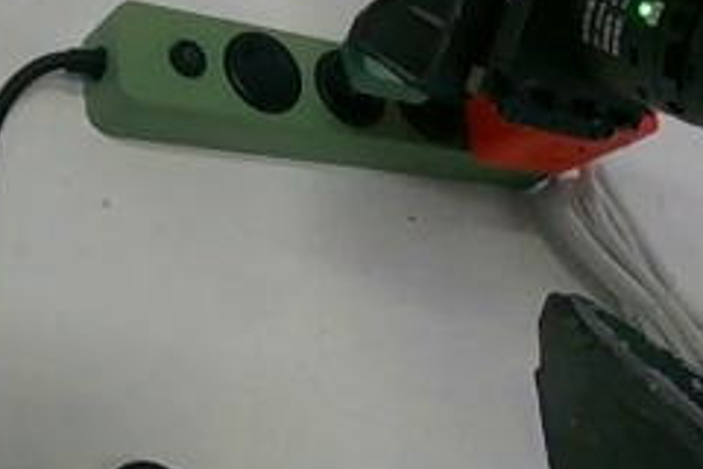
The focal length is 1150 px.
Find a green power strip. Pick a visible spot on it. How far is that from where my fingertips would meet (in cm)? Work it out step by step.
Where the fingertips would meet: pixel (239, 314), depth ~ 14.9 cm
Green power strip: pixel (215, 83), depth ~ 45.0 cm
Ahead = object depth - fingertip depth = 45.0 - 14.9 = 30.1 cm
Right of the fingertips ~ -2.2 cm
Down from the fingertips ~ -5.4 cm
Total distance = sqrt(ahead**2 + right**2 + down**2) = sqrt(30.1**2 + (-2.2)**2 + (-5.4)**2) = 30.7 cm
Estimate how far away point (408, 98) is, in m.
0.449
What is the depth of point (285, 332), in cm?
46.1
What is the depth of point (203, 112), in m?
0.441
